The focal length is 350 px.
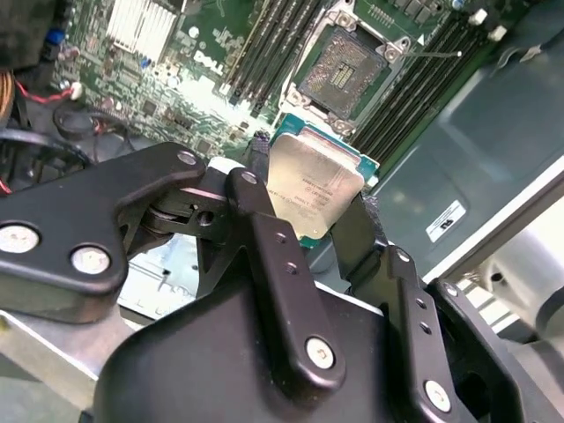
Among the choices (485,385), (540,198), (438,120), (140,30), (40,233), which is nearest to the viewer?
(40,233)

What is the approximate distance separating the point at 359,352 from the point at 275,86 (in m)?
0.263

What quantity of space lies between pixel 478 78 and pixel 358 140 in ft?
0.353

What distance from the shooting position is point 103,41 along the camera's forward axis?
0.288 m

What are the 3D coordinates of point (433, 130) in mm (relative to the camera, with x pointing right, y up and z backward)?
(134, 69, -306)

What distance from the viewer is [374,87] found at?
0.296 metres

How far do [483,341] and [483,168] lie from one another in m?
0.168

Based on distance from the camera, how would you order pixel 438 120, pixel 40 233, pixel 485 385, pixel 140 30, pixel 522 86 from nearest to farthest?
pixel 40 233
pixel 485 385
pixel 522 86
pixel 140 30
pixel 438 120

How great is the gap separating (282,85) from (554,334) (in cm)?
33.1

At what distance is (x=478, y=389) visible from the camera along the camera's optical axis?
0.294 ft

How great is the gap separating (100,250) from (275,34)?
26.0 centimetres

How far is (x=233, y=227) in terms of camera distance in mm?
95

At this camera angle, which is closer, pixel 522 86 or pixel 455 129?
pixel 522 86

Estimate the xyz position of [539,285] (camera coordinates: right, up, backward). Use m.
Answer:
(0.244, -0.072, -0.326)

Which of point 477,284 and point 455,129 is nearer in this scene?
point 455,129

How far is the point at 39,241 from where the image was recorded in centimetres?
5.9

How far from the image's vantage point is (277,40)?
0.916ft

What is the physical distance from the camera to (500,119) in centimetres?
23.8

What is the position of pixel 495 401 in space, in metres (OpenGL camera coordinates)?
(0.052, -0.046, -0.083)

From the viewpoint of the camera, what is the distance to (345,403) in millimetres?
64

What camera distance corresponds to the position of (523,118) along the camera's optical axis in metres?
0.219

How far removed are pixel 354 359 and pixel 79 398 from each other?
52mm

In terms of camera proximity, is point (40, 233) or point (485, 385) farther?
point (485, 385)
